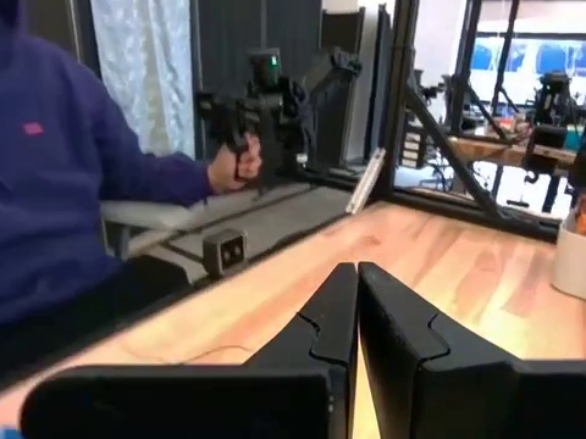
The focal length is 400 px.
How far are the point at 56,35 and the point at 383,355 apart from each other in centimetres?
228.2

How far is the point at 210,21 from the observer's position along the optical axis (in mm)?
2853

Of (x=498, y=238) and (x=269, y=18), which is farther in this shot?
(x=269, y=18)

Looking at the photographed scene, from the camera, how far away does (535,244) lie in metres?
0.632

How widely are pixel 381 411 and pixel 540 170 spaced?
502mm

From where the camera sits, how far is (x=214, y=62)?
9.709ft

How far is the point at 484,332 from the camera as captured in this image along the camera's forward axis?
40.2 cm

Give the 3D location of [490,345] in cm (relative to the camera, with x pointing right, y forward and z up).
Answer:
(3.2, 6.1, -2.0)

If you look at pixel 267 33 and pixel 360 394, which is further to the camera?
pixel 267 33

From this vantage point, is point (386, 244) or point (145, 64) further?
point (145, 64)

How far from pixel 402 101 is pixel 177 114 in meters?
2.290

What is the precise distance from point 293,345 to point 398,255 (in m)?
0.531

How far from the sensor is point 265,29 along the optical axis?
10.349ft

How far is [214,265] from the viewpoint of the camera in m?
0.469

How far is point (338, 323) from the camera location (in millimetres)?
71

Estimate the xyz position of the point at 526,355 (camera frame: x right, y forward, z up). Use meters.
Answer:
(0.229, 0.368, -0.133)

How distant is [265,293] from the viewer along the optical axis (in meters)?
0.463
